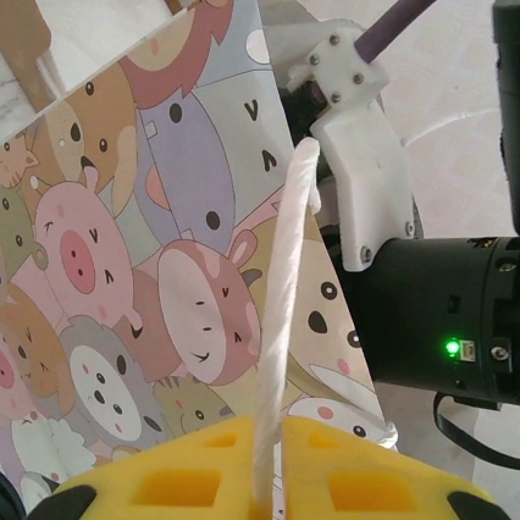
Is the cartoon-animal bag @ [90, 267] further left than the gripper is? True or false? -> true
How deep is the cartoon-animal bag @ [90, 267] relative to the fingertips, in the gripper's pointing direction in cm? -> approximately 9.8 centimeters
